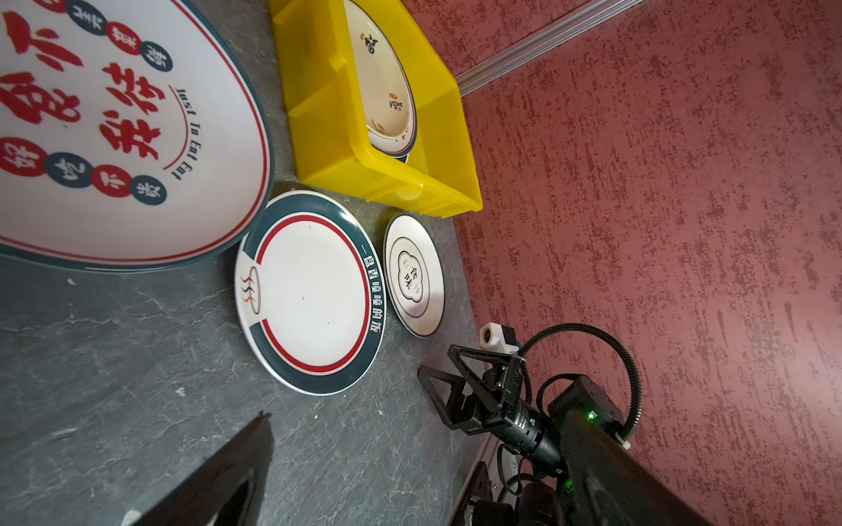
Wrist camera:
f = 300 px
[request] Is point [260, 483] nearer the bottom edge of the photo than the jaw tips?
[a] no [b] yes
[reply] b
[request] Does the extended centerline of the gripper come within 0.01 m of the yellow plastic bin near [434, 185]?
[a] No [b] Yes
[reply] a
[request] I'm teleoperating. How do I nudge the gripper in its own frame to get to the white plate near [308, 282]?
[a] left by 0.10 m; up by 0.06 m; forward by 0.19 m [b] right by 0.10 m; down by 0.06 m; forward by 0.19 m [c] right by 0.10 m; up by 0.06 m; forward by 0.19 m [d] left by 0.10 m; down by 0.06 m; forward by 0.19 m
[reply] d
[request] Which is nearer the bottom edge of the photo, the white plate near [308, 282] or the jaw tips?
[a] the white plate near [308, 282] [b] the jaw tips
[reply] b
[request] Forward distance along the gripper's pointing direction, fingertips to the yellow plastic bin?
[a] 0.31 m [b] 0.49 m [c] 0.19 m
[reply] a
